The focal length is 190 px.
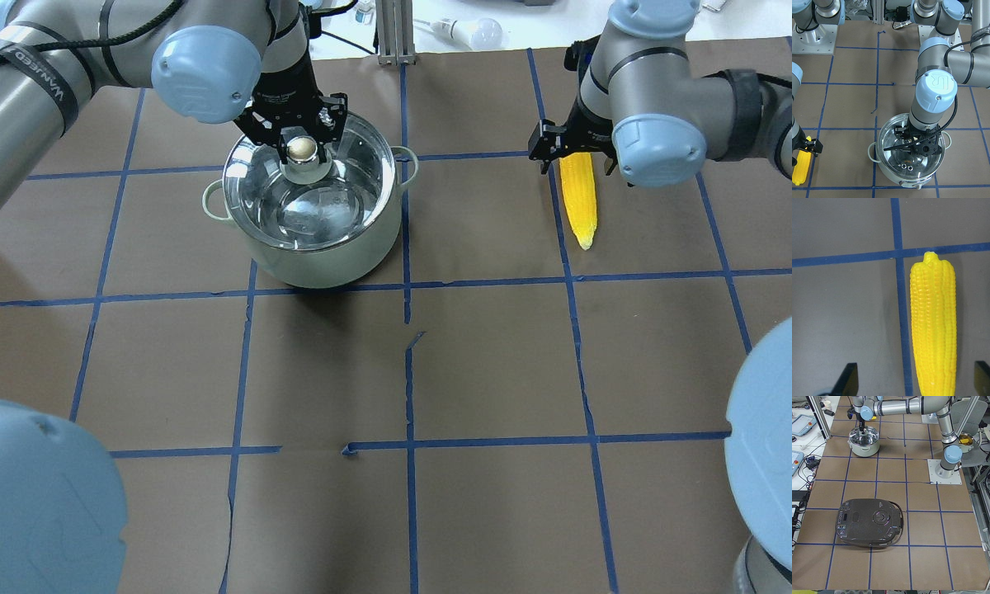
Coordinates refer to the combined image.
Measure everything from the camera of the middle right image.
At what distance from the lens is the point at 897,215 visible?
23.1 centimetres

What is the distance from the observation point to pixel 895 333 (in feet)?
0.772

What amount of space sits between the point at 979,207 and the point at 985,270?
76 mm

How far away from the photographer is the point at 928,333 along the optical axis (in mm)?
191

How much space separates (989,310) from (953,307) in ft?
0.214

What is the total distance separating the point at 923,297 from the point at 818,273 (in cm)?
13.5

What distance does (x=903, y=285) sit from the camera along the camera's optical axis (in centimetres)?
23.3

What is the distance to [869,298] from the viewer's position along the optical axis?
236mm

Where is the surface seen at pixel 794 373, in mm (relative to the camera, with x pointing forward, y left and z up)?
(243, 120, -95)

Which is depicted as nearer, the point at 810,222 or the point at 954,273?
the point at 954,273

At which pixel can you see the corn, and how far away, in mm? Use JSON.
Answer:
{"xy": [932, 321], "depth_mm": 188}

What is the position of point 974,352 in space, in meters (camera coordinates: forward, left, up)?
(0.230, -0.103, -0.069)

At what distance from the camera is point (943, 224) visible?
0.229m

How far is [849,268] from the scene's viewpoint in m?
0.237

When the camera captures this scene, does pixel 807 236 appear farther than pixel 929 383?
Yes

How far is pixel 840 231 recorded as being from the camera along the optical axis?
23.7cm

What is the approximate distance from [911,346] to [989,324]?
99 millimetres
